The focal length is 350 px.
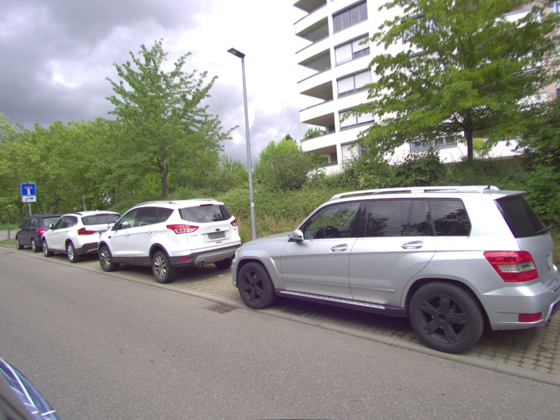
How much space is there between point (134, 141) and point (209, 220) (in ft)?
40.0

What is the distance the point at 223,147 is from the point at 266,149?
4294cm

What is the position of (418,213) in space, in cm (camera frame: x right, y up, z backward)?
(149, -4, -367)

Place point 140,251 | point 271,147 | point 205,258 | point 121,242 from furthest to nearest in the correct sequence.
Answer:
1. point 271,147
2. point 121,242
3. point 140,251
4. point 205,258

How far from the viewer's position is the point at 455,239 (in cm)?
338

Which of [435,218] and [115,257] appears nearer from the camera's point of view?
[435,218]

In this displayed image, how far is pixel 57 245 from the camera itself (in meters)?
12.0

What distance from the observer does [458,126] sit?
37.2 ft

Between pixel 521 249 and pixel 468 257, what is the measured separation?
44cm

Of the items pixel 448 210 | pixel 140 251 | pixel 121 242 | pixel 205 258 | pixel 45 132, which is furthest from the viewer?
pixel 45 132

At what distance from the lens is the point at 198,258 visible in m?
7.04

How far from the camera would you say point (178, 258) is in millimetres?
7040

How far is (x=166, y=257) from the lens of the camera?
719 cm

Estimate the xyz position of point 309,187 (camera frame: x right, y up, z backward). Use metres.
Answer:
(1.11, 0.83, -12.83)

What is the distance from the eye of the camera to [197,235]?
23.4 feet

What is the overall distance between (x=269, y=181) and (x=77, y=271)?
6.65 m

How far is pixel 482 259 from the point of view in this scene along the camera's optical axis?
10.3 feet

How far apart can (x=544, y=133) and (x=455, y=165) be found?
215 cm

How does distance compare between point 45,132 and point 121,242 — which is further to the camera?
point 45,132

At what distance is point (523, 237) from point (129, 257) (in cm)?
779

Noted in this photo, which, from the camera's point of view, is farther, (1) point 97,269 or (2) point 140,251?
(1) point 97,269

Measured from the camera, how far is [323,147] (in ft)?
102

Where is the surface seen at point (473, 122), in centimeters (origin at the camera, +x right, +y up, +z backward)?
(581, 255, -1019)
